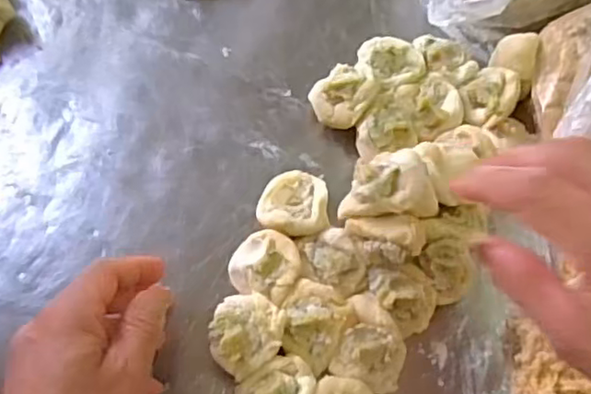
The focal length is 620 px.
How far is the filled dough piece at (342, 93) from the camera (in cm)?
46.6
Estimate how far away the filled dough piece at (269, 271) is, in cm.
41.7
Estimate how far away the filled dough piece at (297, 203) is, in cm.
43.3
